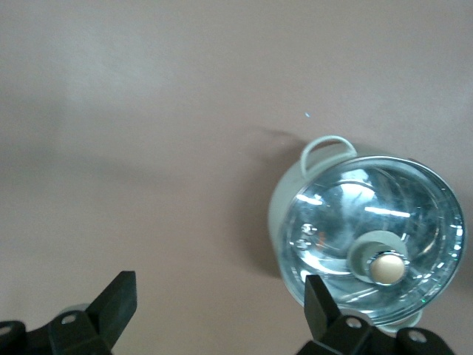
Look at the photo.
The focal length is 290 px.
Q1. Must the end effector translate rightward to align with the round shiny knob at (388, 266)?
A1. Yes.

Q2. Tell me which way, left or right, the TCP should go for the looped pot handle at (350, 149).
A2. It's right for the looped pot handle at (350, 149).

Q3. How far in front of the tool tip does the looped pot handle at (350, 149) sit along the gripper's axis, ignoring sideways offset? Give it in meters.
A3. About 0.202m, forward only.

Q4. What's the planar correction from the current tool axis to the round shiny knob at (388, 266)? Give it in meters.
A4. To center the round shiny knob at (388, 266) on the tool axis, the gripper moves 0.174m to the right and 0.045m down.

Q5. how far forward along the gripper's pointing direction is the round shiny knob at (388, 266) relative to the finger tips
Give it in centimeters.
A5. 14.5cm along the approach axis.

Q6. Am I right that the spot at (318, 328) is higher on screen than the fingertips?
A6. No.

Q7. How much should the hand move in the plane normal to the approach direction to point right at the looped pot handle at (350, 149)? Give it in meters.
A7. It's 0.150m to the right and 0.084m up in the gripper's frame.

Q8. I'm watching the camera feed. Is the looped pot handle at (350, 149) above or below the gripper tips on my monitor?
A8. The looped pot handle at (350, 149) appears above the gripper tips in the picture.

